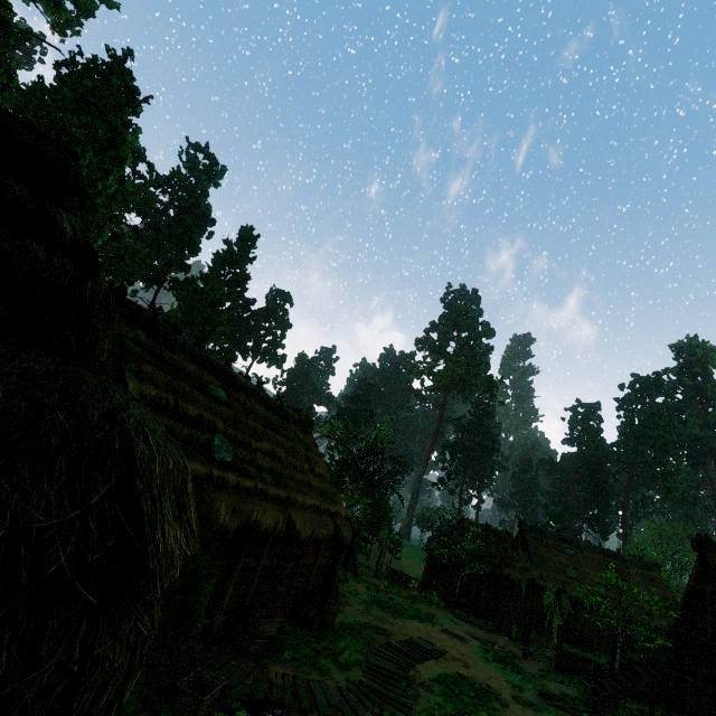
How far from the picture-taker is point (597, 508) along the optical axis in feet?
208

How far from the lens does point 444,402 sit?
73000mm

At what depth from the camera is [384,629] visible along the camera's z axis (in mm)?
16078

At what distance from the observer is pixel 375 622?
653 inches

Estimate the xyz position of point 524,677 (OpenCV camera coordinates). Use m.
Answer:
(7.11, 13.67, 15.32)

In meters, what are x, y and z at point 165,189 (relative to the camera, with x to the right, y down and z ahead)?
(-30.47, -26.59, 56.53)

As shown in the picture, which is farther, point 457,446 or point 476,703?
point 457,446

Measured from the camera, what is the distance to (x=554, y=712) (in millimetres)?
12953

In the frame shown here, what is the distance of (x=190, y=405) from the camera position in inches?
399

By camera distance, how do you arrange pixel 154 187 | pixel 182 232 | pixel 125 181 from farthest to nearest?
pixel 154 187, pixel 182 232, pixel 125 181

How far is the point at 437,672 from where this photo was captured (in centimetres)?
1299

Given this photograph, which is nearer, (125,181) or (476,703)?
(476,703)

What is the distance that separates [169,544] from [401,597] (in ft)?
88.5

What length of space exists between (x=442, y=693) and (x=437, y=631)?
7.28 m

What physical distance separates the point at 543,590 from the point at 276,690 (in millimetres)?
19267

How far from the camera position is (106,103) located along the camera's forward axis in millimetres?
30328

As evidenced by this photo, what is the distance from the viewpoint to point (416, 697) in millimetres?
10562

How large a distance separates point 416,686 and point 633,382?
80096mm

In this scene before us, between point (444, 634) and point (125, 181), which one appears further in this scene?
point (125, 181)

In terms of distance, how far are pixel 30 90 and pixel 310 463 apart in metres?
35.6

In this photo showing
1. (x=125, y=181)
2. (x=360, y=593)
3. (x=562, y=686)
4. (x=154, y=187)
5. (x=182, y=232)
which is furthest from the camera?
(x=154, y=187)

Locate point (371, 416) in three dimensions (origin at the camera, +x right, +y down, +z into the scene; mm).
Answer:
(1578, 6629, 40406)

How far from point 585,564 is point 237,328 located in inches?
1939
